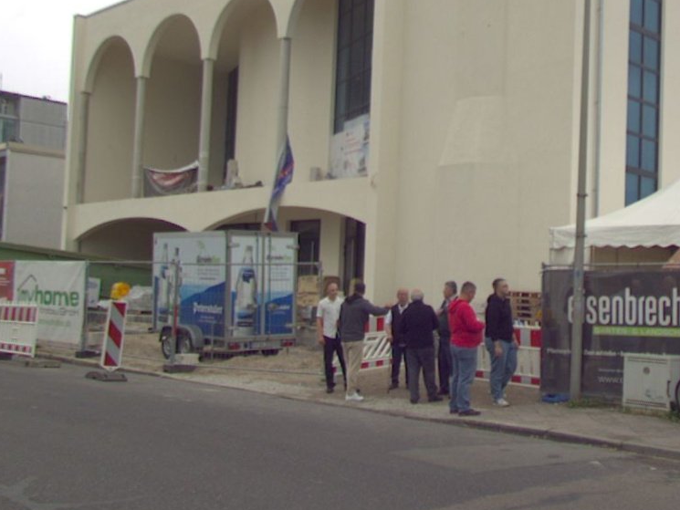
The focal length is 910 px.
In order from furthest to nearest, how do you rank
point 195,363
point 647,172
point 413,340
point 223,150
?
point 223,150, point 647,172, point 195,363, point 413,340

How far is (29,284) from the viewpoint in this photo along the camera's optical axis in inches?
861

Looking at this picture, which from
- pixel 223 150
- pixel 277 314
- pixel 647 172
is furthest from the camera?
pixel 223 150

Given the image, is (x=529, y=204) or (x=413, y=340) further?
(x=529, y=204)

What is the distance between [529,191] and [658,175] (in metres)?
4.26

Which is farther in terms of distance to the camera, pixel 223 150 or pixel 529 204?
pixel 223 150

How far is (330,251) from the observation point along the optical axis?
1088 inches

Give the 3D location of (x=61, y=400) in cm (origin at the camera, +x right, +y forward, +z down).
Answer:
(-340, 1169, 174)

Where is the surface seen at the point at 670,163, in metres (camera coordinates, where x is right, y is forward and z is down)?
(8.60, 22.89, -2.30)

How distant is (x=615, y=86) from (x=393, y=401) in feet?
37.0

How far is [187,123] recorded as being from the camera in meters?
40.0

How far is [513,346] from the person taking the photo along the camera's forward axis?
12.9 m

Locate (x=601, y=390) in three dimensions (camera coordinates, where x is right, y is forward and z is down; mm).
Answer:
(3659, 12406, 1844)

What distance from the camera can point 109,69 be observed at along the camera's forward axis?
37.7 meters

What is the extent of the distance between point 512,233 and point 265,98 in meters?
12.6

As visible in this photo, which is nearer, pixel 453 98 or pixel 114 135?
pixel 453 98

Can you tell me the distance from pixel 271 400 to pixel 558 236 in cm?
700

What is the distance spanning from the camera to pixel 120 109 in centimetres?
3797

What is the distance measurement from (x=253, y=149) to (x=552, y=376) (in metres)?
19.8

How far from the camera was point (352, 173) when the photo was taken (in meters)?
26.9

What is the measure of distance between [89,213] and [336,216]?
12.5 meters

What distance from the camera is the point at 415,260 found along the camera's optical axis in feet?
76.5

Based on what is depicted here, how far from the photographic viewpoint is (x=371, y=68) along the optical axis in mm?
23777
